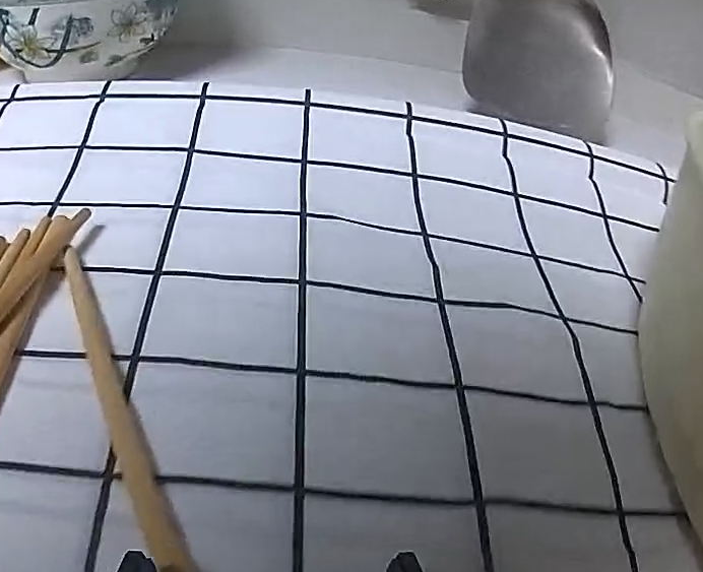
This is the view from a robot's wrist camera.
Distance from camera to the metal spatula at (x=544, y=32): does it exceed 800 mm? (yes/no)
No
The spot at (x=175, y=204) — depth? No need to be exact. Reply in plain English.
The spot at (x=175, y=204) sits 231 mm from the camera.
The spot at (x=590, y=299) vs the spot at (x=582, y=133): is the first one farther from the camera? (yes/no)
No
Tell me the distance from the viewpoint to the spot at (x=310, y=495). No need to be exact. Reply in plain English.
Along the camera's viewing axis, the spot at (x=310, y=495) is 146 mm out.
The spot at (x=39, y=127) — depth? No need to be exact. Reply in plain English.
In this image, the depth of the spot at (x=39, y=127) is roughly 256 mm.
